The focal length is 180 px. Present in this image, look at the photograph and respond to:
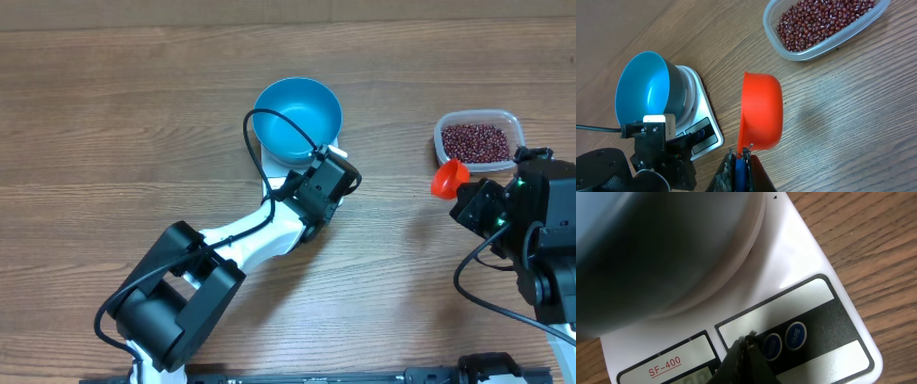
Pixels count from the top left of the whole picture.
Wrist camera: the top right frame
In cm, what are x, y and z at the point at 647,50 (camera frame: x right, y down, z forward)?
(-29.3, -13.6, 53.8)

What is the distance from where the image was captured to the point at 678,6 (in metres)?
0.505

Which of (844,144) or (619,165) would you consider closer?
(619,165)

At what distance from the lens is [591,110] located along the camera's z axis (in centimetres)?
63.0

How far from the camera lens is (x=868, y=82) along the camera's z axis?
0.890ft

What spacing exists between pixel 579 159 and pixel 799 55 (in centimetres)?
28.3

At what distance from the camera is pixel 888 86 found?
0.851ft

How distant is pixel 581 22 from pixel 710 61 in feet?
1.240

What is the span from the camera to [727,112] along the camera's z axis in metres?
0.375

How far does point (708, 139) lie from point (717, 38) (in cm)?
22.7

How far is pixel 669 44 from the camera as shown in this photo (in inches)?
19.52

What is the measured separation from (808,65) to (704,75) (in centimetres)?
23.0

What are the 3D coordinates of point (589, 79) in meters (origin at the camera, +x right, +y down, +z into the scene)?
(-0.576, -0.061, 0.662)

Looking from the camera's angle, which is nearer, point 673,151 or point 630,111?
point 673,151

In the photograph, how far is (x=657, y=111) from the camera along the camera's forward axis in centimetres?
41.4

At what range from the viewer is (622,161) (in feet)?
0.623
